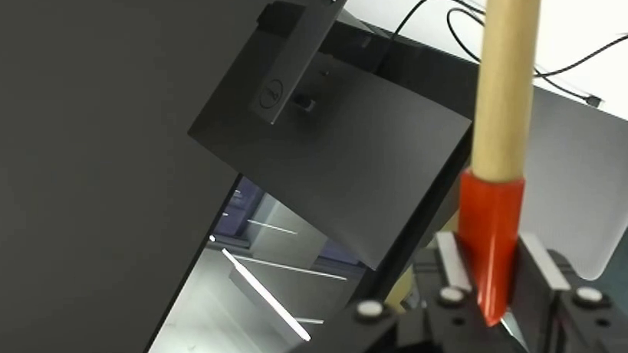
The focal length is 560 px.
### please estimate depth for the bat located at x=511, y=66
14.5 cm.

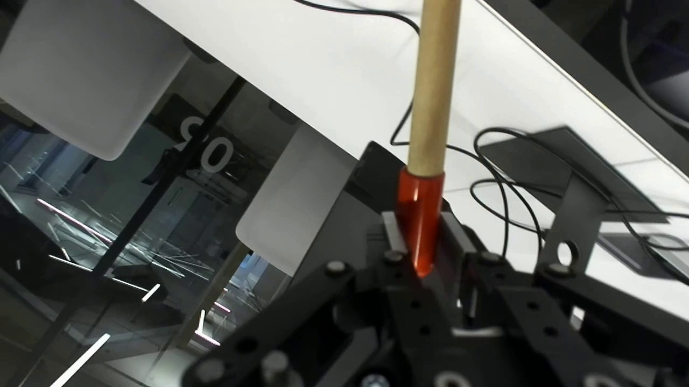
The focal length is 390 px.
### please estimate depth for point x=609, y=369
7.6 cm.

